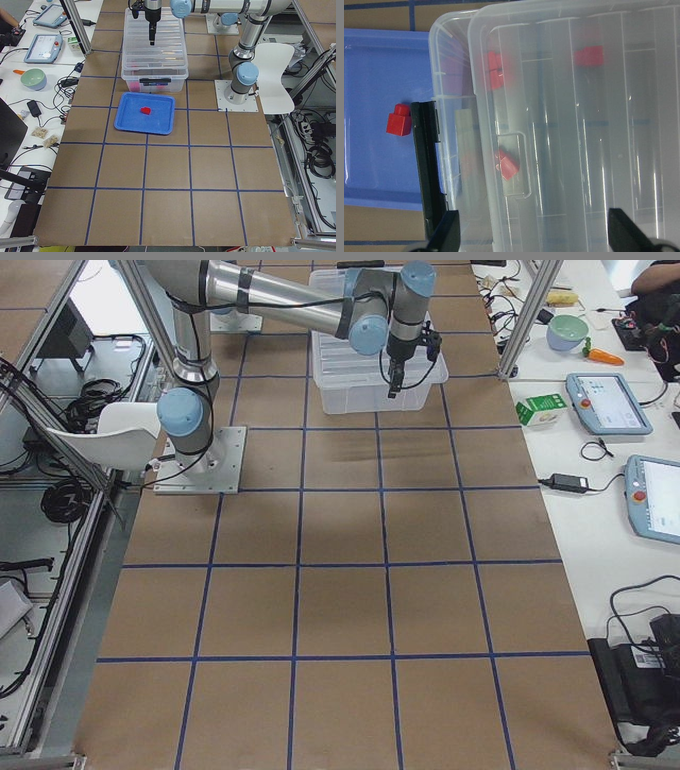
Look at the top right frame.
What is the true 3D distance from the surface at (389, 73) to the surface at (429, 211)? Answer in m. 0.298 m
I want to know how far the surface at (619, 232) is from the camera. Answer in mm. 130 mm
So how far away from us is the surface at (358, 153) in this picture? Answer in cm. 48.5 cm
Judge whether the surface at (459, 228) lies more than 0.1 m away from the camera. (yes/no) yes
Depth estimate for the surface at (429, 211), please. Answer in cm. 30.0 cm
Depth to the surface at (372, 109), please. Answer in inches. 18.7 in
